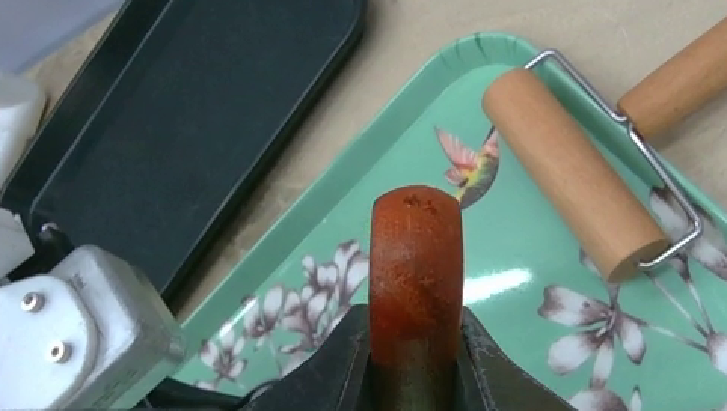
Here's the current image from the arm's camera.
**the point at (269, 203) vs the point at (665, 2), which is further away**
The point at (269, 203).

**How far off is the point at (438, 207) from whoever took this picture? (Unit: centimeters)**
11 cm.

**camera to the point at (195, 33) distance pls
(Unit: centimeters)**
52 cm.

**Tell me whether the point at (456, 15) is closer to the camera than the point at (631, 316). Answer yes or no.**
No.

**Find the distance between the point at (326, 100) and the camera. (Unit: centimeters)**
42 cm.

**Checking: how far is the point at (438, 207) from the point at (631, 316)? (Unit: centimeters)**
20 cm.

